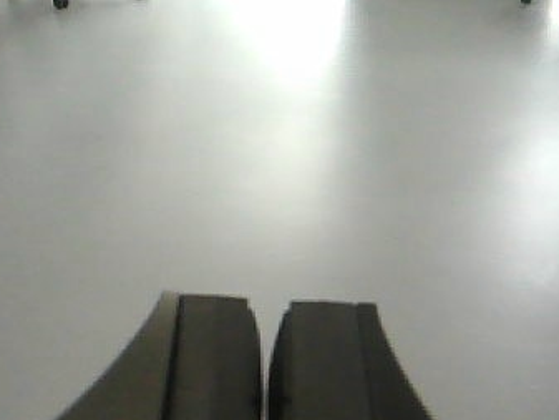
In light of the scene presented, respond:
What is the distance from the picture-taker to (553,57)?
2.902m

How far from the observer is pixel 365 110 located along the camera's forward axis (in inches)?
98.59

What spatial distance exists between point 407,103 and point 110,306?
1271 millimetres

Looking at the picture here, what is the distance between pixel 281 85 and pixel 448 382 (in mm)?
1371

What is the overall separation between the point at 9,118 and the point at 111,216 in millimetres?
657

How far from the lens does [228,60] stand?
2.822m

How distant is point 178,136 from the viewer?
2315 millimetres

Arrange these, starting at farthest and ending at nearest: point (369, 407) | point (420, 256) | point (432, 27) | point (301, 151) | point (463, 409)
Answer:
point (432, 27)
point (301, 151)
point (420, 256)
point (463, 409)
point (369, 407)

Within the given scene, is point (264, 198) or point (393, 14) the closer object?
point (264, 198)

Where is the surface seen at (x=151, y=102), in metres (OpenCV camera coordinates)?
(-0.397, -0.334, 2.515)

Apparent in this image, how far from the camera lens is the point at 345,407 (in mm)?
95

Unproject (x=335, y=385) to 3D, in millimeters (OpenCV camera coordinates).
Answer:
(7, 21, 99)

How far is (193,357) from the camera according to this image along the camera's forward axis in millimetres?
104

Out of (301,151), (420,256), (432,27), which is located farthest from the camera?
(432,27)

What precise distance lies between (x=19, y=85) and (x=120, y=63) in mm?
355

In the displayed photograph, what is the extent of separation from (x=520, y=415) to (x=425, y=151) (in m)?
0.967

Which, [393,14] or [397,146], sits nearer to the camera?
[397,146]

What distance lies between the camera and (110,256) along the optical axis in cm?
180.3

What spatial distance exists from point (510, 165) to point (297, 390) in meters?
2.218

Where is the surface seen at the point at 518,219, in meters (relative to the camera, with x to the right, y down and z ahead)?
(0.565, 0.023, 1.983)

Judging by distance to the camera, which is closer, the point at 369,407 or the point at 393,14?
the point at 369,407

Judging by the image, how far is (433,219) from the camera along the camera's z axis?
77.74 inches

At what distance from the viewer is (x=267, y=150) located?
226.0 centimetres
